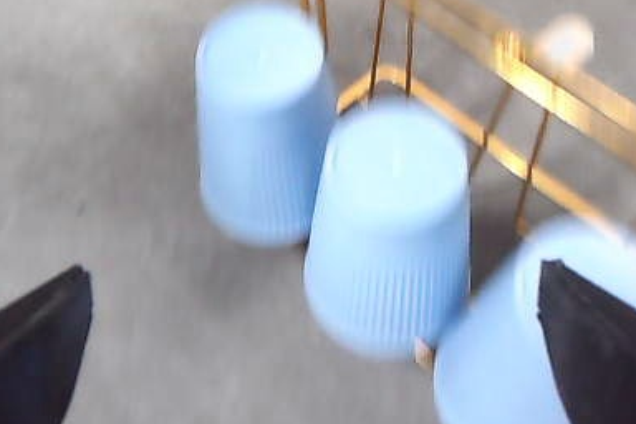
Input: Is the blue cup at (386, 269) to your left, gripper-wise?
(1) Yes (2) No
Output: (2) No
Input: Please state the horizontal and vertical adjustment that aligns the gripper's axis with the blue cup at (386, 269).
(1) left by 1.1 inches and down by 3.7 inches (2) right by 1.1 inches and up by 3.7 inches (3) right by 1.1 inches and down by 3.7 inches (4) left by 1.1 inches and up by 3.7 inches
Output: (3) right by 1.1 inches and down by 3.7 inches
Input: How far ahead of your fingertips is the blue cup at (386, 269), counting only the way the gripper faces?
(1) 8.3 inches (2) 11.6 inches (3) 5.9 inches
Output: (3) 5.9 inches
